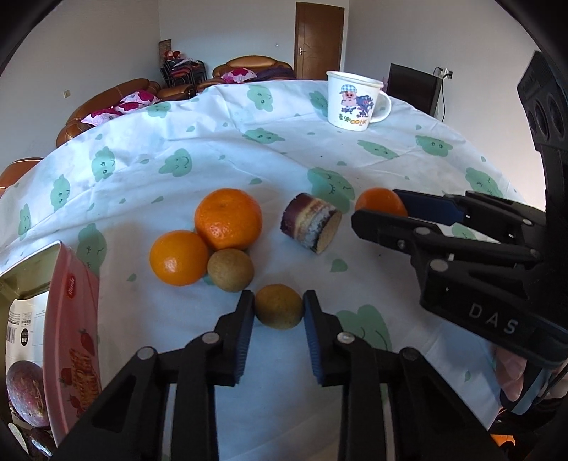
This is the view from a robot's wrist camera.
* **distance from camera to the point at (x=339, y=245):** 0.157 m
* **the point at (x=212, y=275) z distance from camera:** 0.122 m
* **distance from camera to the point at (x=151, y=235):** 0.160 m
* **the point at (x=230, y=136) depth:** 0.278 m
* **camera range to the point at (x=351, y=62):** 2.655 m
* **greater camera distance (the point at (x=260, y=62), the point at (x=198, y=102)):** The point at (x=260, y=62)
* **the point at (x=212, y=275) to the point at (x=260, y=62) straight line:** 3.968 m
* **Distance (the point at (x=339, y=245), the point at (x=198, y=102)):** 0.304 m
